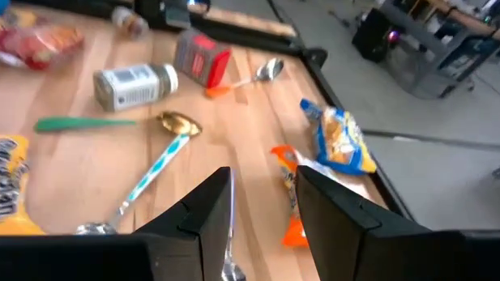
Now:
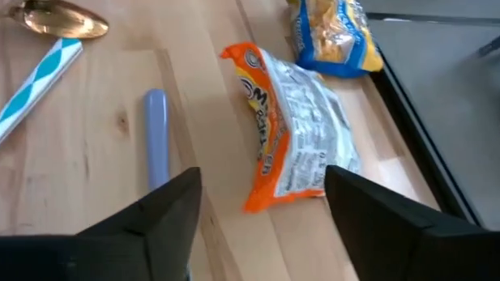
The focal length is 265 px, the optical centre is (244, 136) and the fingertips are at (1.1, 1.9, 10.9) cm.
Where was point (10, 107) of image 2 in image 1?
[154, 167]
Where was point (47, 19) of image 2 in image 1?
[174, 123]
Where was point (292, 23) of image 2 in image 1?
[313, 137]
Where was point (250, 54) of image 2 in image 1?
[287, 152]
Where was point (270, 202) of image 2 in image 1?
[297, 242]
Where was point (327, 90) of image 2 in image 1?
[337, 180]
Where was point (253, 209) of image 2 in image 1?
[287, 243]
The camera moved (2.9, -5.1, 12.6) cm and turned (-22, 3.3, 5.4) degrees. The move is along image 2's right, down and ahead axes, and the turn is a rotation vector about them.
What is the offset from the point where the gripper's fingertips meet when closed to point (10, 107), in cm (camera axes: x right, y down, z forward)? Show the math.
Match in image 1: (154, 167)
Lens distortion: small
Corrected for the turn = (154, 167) rotated by (22, -3.3, -5.4) degrees = (133, 73)
Disparity in x = 133 - 10 = 123 px
Pixels from centre = 133 - 244 = -111 px
Depth = (focal length * move right - pixels from centre * move ahead) / disparity = (265 * 2.9 - (-111) * 12.6) / 123 = (768.5 - (-1398.6)) / 123 = 2167.1 / 123 = 17.6 cm
Right of the camera ~ -15.8 cm
Down from the camera ~ -1.9 cm
From the fingertips = (right, down, depth) - fingertips = (-15.8, -1.9, 17.6) - (1.1, 1.9, 10.9) = (-16.9, -3.8, 6.7) cm
Would closing now pinch that exact spot? no
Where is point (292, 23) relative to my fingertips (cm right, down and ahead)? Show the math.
Match in image 1: (313, 137)
Lens distortion: small
Corrected for the turn = (313, 137) rotated by (22, -3.3, -5.4) degrees = (296, 24)
Disparity in x = 296 - 292 = 4 px, too small to triangulate
Depth ~ 29.0 cm
Right of the camera = (x - centre x) * depth / focal length = (292 - 244) * 29.0 / 265 = 5.3 cm
Down from the camera = (y - centre y) * depth / focal length = (23 - 136) * 29.0 / 265 = -12.4 cm
From the fingertips = (right, down, depth) - fingertips = (5.3, -12.4, 29.0) - (1.1, 1.9, 10.9) = (4.2, -14.3, 18.1) cm
Would closing now pinch that exact spot? no
